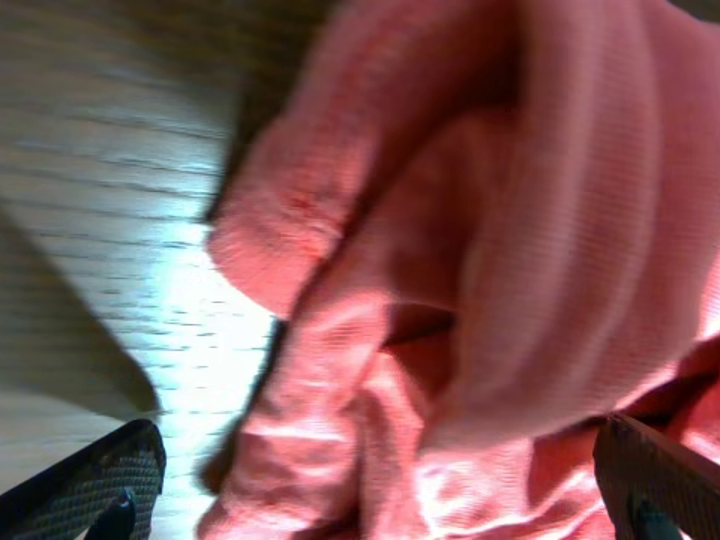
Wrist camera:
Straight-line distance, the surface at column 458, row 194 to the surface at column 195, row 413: 7.3 cm.
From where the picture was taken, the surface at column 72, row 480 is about 6.9 cm away.
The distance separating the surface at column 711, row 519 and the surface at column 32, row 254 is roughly 10.3 cm.
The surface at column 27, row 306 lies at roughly 8.0 cm from the camera.
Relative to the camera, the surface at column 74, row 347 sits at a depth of 8.7 cm.
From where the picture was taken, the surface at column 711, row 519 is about 6.1 cm away.
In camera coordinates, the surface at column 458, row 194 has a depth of 7.0 cm.
